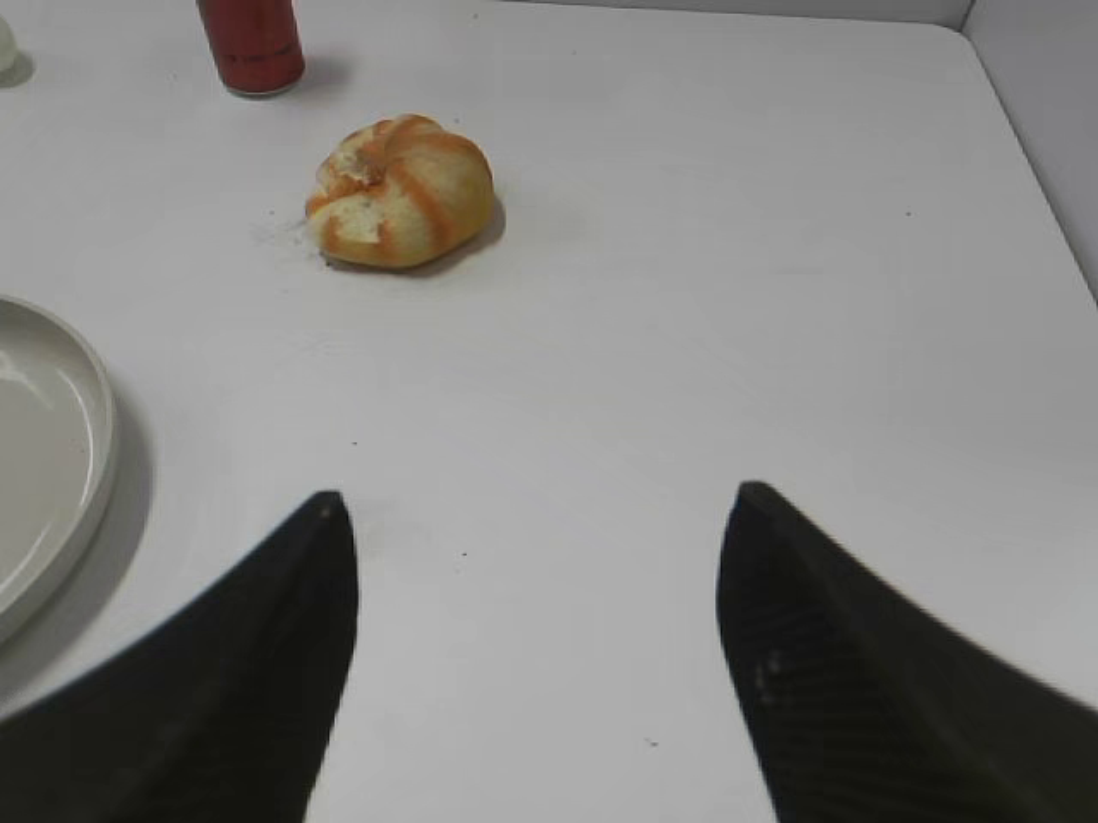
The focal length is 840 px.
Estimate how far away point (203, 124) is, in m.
0.537
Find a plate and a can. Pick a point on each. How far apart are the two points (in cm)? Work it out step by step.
Plate: pixel (69, 446), depth: about 37.8 cm
Can: pixel (249, 45), depth: about 52.2 cm
Difference in the image plane: about 23.8 cm
Depth difference = 52.2 - 37.8 = 14.4 cm
Straight-line distance = sqrt(difference in the image plane^2 + depth difference^2) = sqrt(23.8^2 + 14.4^2) = 27.8 cm
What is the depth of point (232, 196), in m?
0.493
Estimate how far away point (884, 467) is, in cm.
36.0
